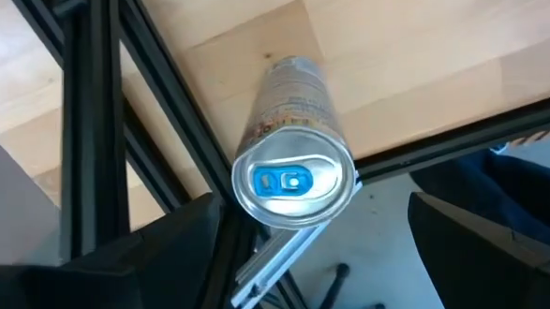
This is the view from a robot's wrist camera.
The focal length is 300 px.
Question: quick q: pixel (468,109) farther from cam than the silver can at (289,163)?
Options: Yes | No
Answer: Yes

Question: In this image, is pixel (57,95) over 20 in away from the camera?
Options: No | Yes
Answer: No

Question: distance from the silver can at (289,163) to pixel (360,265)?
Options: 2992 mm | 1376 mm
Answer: 1376 mm

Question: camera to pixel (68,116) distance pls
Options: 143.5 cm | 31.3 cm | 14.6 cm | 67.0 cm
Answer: 14.6 cm

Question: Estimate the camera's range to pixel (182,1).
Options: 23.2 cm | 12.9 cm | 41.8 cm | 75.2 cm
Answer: 23.2 cm

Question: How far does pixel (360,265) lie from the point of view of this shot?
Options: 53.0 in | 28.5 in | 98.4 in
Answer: 53.0 in

